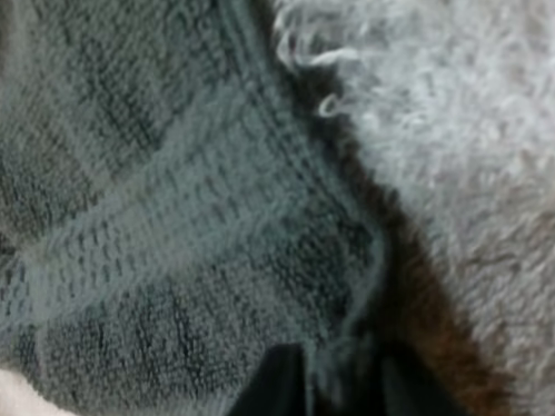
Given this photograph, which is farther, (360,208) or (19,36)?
(19,36)

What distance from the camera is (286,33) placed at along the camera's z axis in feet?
0.355

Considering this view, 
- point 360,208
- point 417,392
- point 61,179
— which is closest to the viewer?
point 417,392

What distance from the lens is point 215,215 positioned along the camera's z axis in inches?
5.35

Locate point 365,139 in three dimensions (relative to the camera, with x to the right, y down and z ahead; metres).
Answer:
(0.014, -0.011, 0.106)

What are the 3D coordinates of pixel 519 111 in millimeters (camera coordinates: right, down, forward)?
(32, -13, 88)

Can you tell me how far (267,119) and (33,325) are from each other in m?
0.142

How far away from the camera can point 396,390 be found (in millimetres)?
82

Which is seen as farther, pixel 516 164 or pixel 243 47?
pixel 243 47

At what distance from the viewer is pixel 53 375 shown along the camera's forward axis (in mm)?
218

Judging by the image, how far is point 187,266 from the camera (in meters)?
0.151

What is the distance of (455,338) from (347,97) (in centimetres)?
4.2

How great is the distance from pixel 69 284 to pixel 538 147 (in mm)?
148

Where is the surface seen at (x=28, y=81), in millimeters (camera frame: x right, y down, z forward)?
(-61, -31, 172)

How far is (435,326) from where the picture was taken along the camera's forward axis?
0.358 feet

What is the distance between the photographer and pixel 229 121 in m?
0.122

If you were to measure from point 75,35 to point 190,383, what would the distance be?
0.085m

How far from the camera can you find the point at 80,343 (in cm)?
20.0

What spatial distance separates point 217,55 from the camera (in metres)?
0.119

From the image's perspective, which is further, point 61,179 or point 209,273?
point 61,179

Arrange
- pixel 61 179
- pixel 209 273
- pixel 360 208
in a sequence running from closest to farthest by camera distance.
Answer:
pixel 360 208 → pixel 209 273 → pixel 61 179

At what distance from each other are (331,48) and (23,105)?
0.105 m

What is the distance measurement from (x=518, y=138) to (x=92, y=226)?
0.397ft
